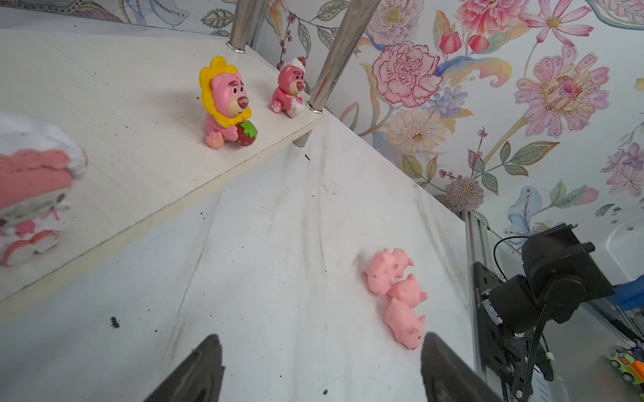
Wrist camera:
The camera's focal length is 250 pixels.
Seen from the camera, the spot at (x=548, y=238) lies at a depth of 32.8 centimeters.
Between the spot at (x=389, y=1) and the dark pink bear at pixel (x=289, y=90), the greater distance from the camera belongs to the spot at (x=389, y=1).
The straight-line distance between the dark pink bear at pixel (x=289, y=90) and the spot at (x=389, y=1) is 41.7 centimeters.
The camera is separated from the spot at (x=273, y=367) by 19.8 centimeters.
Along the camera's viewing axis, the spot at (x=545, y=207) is 58.2 centimeters out.
